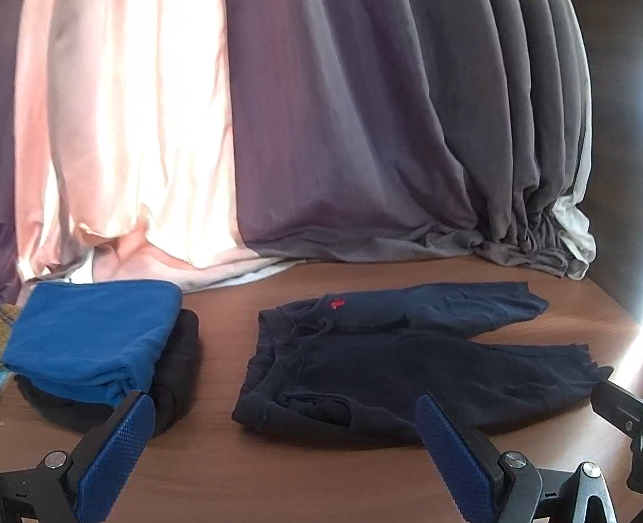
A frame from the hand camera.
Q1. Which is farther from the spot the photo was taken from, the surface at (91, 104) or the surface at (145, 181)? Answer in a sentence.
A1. The surface at (145, 181) sits farther back.

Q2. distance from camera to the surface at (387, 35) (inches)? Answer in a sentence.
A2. The camera is 17.3 inches from the surface at (387, 35).

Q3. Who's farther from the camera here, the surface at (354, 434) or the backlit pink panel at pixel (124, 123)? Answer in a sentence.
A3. The farther one is the backlit pink panel at pixel (124, 123).

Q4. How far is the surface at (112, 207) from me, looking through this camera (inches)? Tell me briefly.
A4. Approximately 18.3 inches.

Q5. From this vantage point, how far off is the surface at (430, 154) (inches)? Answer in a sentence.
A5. Its depth is about 21.4 inches.

